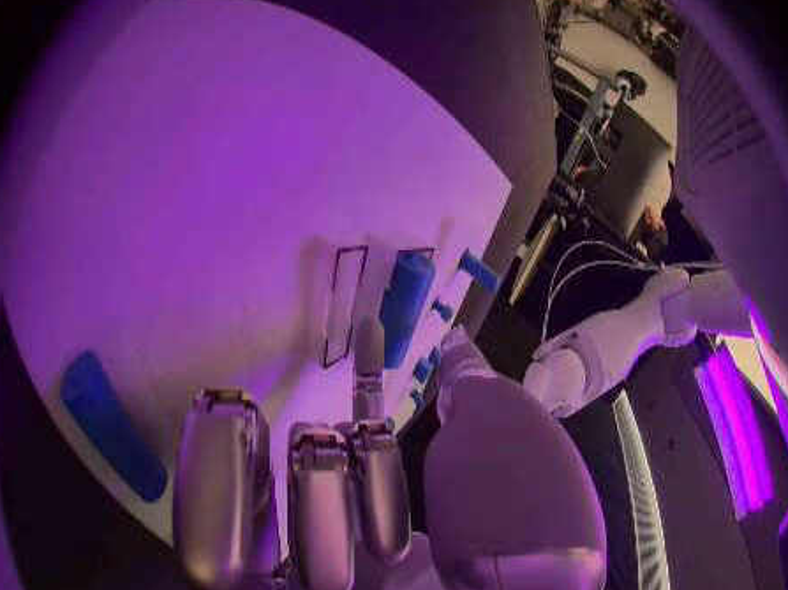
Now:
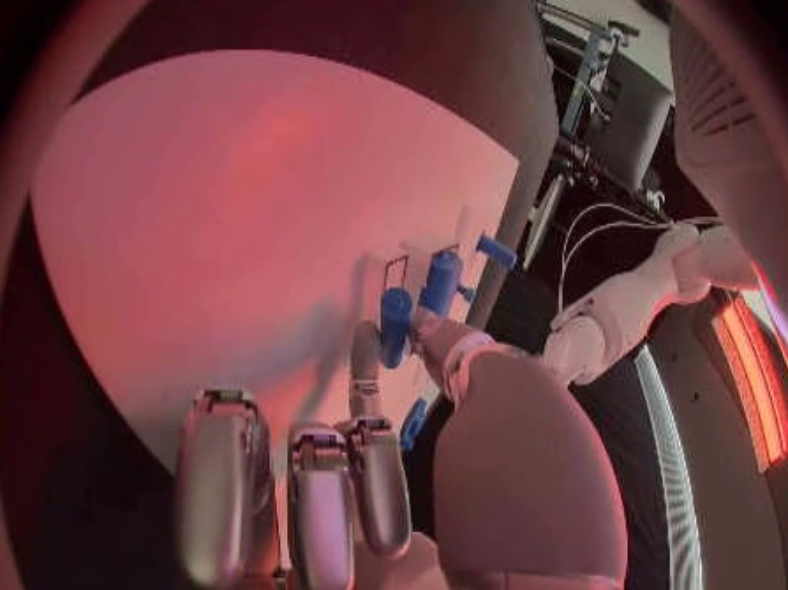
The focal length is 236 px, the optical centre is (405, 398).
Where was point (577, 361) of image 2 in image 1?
[556, 394]
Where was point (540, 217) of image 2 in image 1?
[530, 255]
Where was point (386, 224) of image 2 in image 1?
[348, 208]
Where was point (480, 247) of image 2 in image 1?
[463, 264]
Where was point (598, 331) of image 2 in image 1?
[580, 366]
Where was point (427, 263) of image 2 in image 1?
[392, 260]
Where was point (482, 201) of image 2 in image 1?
[468, 215]
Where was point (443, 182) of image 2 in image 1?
[423, 178]
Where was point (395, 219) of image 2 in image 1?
[360, 205]
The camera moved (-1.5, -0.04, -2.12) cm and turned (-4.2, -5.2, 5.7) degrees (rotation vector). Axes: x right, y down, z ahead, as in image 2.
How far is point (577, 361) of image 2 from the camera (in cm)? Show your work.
Same point in image 1: (556, 394)
Lens distortion: too large to triangulate
Depth by eye: about 30.5 cm
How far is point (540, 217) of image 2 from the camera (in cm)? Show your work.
Same point in image 1: (530, 255)
Lens distortion: too large to triangulate
Depth by eye: about 131.8 cm
